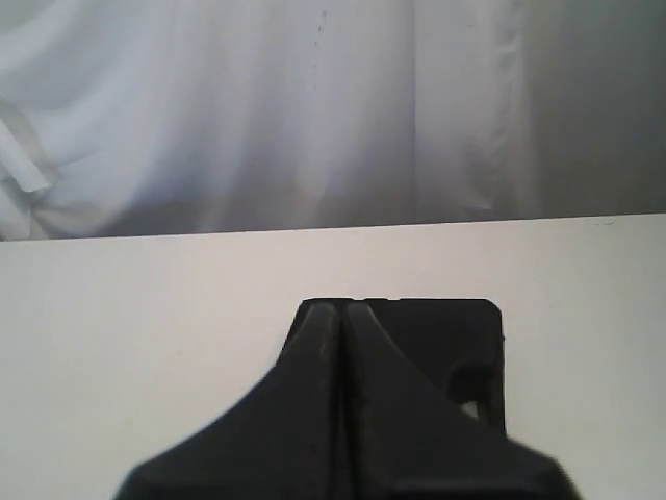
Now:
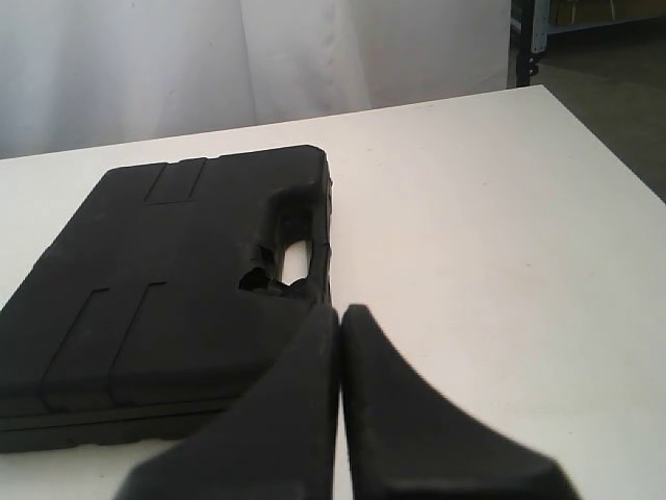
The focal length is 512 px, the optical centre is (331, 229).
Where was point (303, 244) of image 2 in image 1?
[478, 403]
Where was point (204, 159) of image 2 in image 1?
[385, 301]
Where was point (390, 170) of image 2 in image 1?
[566, 317]
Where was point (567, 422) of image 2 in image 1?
out of view
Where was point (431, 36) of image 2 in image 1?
[613, 129]
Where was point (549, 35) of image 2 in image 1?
out of view
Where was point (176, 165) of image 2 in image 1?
[360, 301]
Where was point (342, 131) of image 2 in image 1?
[512, 247]
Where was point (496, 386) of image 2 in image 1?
out of view
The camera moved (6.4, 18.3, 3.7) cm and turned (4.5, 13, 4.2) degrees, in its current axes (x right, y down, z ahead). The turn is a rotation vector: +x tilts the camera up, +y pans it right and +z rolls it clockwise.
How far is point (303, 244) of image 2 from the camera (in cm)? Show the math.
Same point in image 1: (478, 403)
Lens distortion: small
Without the rotation = (478, 403) rotated by (-4.5, -13, -4.2) degrees = (374, 434)
Shift in y = 434 - 244 = 190 px
Pixels from centre = 434 - 229 = 205 px
Depth = (focal length × move down - pixels from centre × move ahead) / shift = (512 × 18.3 - 205 × 3.7) / 190 = (9369.6 - 758.5) / 190 = 8611.1 / 190 = 45.3 cm
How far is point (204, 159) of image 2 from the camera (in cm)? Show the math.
Same point in image 1: (385, 301)
Lens distortion: small
Without the rotation = (385, 301) rotated by (-4.5, -13, -4.2) degrees = (275, 343)
Shift in y = 343 - 159 = 184 px
Pixels from centre = 343 - 229 = 114 px
Depth = (focal length × move down - pixels from centre × move ahead) / shift = (512 × 18.3 - 114 × 3.7) / 184 = (9369.6 - 421.8) / 184 = 8947.8 / 184 = 48.6 cm
